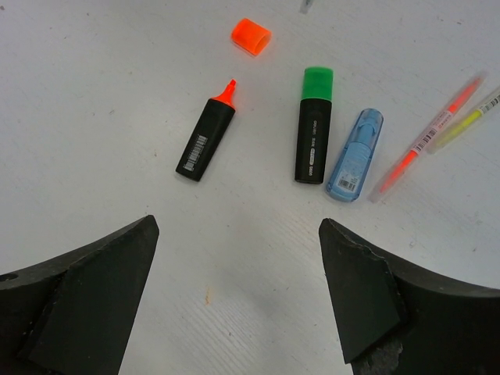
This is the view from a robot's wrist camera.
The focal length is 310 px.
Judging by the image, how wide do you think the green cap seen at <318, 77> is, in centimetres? Maybe 2.5 cm.
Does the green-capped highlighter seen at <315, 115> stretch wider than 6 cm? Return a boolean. False
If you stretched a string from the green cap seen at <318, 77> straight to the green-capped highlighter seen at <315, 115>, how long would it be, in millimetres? The distance is about 36 mm.
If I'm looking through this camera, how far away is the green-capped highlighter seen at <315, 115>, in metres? 0.262 m or so.
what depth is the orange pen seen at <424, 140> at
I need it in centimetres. I'd estimate 25.6 cm.
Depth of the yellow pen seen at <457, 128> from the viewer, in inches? 10.2 in or so.
